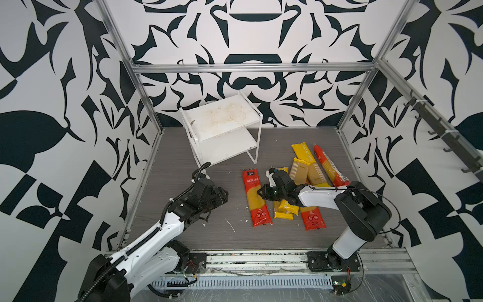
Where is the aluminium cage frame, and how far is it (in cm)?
(468, 147), 56.0 cm
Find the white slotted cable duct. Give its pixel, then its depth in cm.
(223, 281), 72.1 cm
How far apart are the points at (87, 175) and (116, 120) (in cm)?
28.7
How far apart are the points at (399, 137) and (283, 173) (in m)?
0.539
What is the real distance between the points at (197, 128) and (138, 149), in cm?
45.0
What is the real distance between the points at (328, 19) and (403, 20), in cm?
29.9
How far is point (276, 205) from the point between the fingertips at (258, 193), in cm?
10.3
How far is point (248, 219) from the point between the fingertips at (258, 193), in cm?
13.6
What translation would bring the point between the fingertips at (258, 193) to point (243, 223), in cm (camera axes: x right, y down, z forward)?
-7.8, 12.0, -7.2
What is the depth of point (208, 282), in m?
0.714
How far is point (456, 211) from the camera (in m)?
0.602
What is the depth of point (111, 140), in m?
0.830
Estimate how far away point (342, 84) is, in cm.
104.5
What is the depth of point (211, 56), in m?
0.932
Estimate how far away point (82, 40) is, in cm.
68.3
